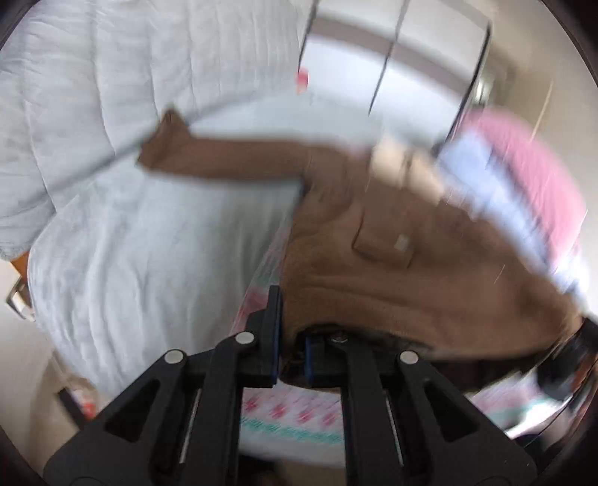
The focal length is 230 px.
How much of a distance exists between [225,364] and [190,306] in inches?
7.82

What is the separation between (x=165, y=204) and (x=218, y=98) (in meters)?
0.443

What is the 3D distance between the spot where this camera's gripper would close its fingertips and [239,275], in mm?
165

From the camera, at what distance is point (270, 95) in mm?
930

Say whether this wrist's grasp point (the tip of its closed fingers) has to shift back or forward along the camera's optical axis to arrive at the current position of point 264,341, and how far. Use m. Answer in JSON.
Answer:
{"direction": "back", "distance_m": 0.054}

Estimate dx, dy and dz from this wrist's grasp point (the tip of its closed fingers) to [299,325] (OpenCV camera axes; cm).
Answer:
(0.4, -0.1, -4.6)

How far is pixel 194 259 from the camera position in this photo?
0.908 feet

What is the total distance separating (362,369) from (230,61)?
80.6 cm

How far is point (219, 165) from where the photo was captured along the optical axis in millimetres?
397

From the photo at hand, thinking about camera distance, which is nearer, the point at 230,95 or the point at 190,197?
the point at 190,197

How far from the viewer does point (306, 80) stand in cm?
189.7

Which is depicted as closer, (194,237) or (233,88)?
(194,237)

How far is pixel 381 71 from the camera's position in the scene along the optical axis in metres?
1.692

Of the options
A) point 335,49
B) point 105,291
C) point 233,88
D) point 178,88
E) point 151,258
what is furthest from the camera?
point 335,49

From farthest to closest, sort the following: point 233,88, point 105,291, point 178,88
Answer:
point 233,88
point 178,88
point 105,291

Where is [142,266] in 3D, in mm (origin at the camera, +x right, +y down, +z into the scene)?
(-186, 36, 242)

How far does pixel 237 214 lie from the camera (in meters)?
0.356

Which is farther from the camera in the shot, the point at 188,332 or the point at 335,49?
the point at 335,49

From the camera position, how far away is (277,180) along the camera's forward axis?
17.30 inches

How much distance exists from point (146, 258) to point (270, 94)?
1.007 m

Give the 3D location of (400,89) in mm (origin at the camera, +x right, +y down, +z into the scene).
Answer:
(1100, -1492, 1753)

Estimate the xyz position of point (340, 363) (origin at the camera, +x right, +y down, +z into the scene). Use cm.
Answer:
(1.7, 4.3, 6.8)

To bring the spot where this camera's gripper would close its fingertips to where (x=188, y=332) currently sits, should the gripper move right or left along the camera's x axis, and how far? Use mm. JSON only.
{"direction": "left", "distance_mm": 109}

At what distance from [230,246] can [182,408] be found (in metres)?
0.268

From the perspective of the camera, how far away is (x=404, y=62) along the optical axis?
5.069 ft

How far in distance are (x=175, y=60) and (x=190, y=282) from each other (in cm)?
47.6

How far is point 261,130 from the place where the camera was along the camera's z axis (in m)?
0.612
